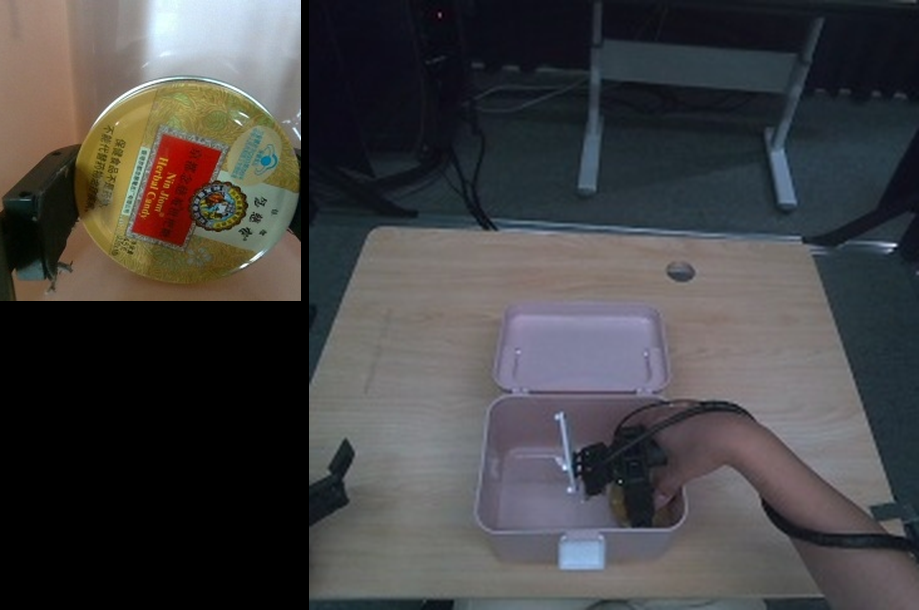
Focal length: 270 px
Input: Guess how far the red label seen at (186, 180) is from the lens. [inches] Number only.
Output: 3.2
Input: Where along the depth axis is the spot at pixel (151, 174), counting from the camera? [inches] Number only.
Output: 3.2
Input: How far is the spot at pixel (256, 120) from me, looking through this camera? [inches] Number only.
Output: 2.9
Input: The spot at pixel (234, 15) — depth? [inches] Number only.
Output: 4.6
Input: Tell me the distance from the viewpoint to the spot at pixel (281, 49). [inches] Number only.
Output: 4.8
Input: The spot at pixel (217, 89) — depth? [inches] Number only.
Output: 2.8
